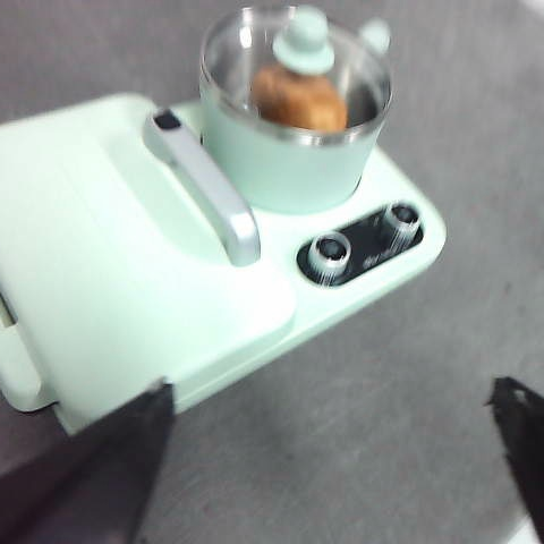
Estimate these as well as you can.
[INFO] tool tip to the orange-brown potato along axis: 32.9 centimetres
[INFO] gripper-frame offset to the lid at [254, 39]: 7.1 centimetres left, 10.4 centimetres up, 38.3 centimetres forward
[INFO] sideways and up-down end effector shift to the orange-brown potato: 3.7 centimetres left, 5.7 centimetres up
